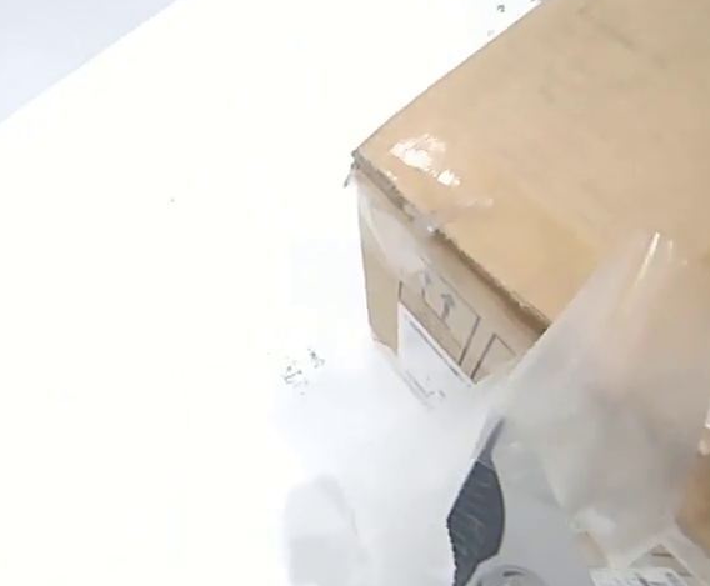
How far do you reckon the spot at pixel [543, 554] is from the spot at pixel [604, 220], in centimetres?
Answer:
9.9
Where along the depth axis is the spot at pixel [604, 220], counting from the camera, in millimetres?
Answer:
173
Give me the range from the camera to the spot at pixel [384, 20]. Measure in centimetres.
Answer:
41.9
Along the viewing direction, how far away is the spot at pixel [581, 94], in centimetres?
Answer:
18.9
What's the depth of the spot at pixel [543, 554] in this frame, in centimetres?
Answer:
9.9
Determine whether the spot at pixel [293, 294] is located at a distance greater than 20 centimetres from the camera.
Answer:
yes
